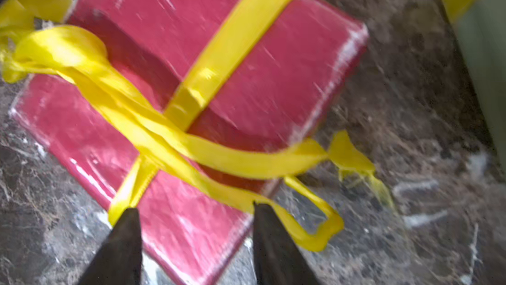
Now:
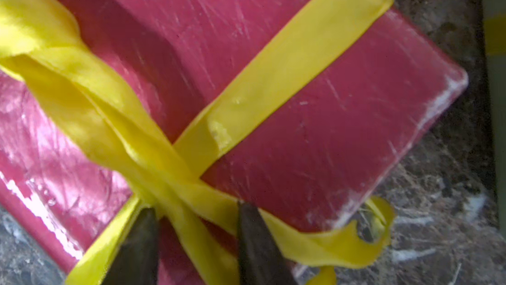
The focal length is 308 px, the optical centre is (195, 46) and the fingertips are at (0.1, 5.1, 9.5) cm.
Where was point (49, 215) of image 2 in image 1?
[94, 171]
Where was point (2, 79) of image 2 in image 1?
[62, 85]
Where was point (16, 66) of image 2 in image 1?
[69, 73]
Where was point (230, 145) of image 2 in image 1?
[204, 105]
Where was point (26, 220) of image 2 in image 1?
[81, 179]
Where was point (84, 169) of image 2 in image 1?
[114, 137]
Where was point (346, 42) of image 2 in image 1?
[270, 20]
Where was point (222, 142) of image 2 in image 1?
[198, 104]
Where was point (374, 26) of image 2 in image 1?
[291, 6]
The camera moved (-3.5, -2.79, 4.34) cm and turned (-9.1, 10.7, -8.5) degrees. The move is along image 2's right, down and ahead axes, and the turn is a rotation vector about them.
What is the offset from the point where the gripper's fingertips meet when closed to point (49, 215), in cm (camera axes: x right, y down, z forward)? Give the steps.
In image 1: (94, 171)
Lens distortion: small
Without the rotation = (94, 171) rotated by (9.1, -10.7, 8.5) degrees = (17, 104)
Shift in y = 104 - 215 = -111 px
Pixels from centre = 104 - 46 = 58 px
Depth = (focal length · move down - pixels from centre · move ahead) / shift = (308 · (-2.79) - 58 · 4.34) / (-111) = (-859.32 - 251.72) / (-111) = -1111.04 / (-111) = 10.0 cm
Right of the camera ≈ -4.8 cm
Down from the camera ≈ 5.1 cm
From the fingertips = (right, down, depth) - fingertips = (-4.8, 5.1, 10.0) - (0.1, 5.1, 9.5) = (-4.9, 0.0, 0.5) cm
Would the fingertips close on that exact spot? maybe
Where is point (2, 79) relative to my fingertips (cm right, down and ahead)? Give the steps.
In image 1: (62, 85)
Lens distortion: small
Without the rotation = (62, 85) rotated by (9.1, -10.7, 8.5) degrees = (-14, 11)
Shift in y = 11 - 79 = -68 px
Pixels from centre = 11 - 46 = -35 px
Depth = (focal length · move down - pixels from centre · move ahead) / shift = (308 · (-2.79) - (-35) · 4.34) / (-68) = (-859.32 - (-151.9)) / (-68) = -707.42 / (-68) = 10.4 cm
Right of the camera = (x - centre x) · depth / focal length = (2 - 195) · 10.4 / 308 = -6.5 cm
Down from the camera = (y - centre y) · depth / focal length = (79 - 46) · 10.4 / 308 = 1.1 cm
From the fingertips = (right, down, depth) - fingertips = (-6.5, 1.1, 10.4) - (0.1, 5.1, 9.5) = (-6.6, -4.0, 0.9) cm
Would the fingertips close on that exact spot? no
